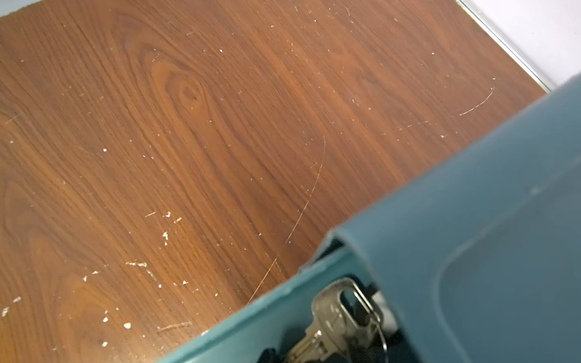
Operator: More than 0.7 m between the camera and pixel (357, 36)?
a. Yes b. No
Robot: b. No
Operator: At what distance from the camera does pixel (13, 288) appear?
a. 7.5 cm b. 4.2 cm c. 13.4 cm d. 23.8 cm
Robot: d. 23.8 cm
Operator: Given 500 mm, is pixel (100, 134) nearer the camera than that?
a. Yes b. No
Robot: a. Yes
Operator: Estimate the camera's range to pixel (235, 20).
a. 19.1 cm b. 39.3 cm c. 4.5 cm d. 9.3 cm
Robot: b. 39.3 cm
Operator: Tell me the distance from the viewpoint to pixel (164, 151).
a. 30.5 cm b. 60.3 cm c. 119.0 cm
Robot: a. 30.5 cm
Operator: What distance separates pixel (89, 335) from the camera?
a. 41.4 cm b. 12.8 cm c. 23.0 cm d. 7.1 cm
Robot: c. 23.0 cm
